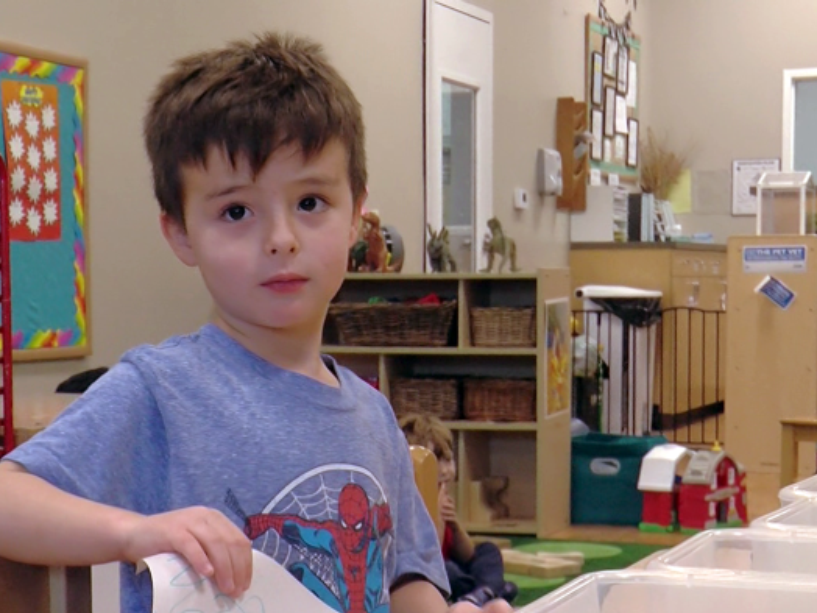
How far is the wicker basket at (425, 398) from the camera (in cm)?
509.8
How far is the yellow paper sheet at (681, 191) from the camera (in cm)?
989.1
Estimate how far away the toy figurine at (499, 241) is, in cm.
585.0
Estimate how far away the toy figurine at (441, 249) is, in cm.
546.9
